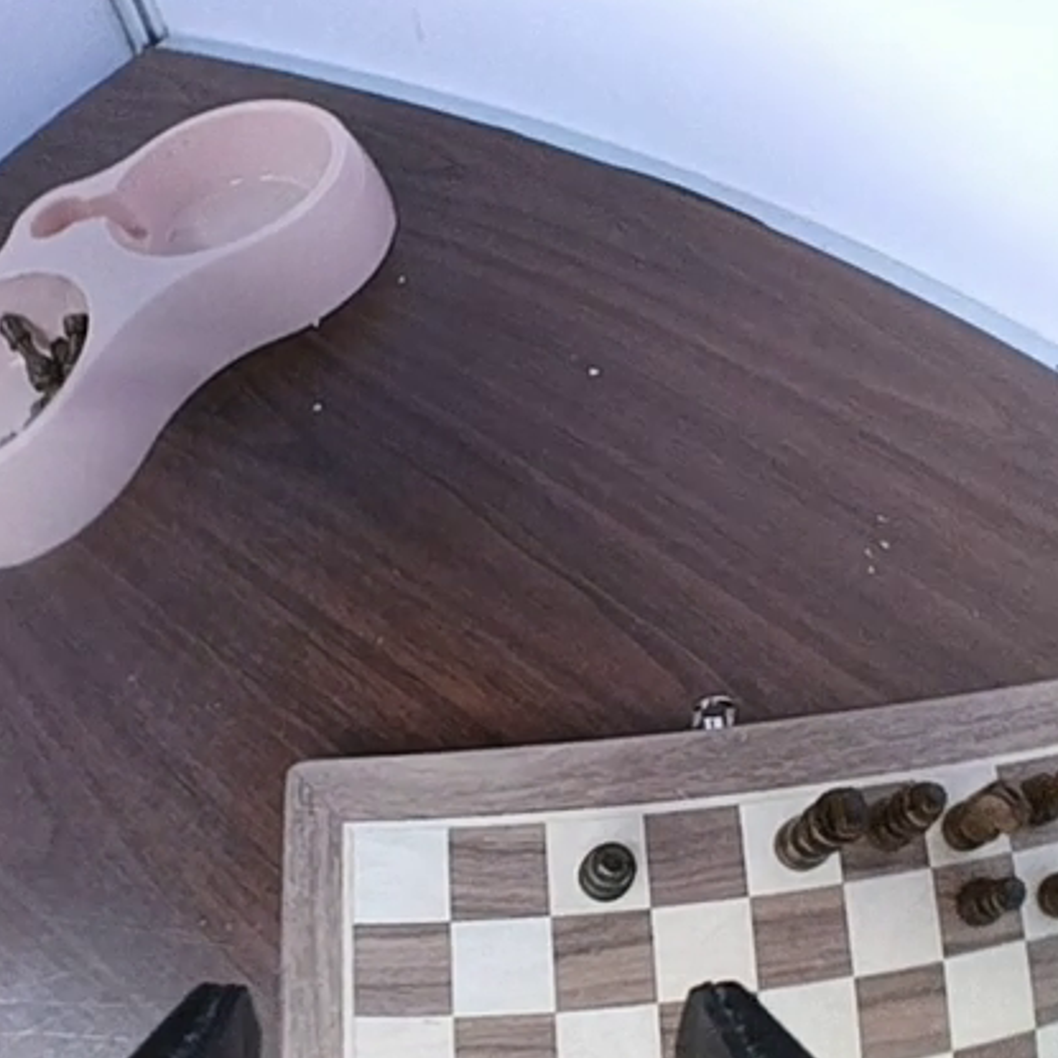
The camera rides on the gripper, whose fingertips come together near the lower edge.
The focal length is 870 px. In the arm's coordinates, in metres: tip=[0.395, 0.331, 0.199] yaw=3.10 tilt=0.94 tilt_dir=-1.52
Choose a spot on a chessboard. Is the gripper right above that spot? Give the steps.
Chessboard: pixel (483, 1013)
Spot straight below the gripper: (538, 1024)
Error right in the image ≈ -0.017 m
Error up in the image ≈ 0.004 m
Image right, in the arm's axes = (cos(yaw), sin(yaw)) = (cos(3.10), sin(3.10)) = (-0.999, 0.042)
Image up, in the arm's axes = (-sin(yaw), cos(yaw)) = (-0.042, -0.999)
Move = error right × image right + error up × image up = -0.017 × (-0.999, 0.042) + 0.004 × (-0.042, -0.999) = (0.017, -0.005) m
Target = tip + move = (0.395, 0.331) + (0.017, -0.005) = (0.412, 0.326) m
Distance to move = √(0.017² + (-0.005)²) = 0.018 m
Lined up (within 0.02 m)? 0.018 < 0.02, so yes
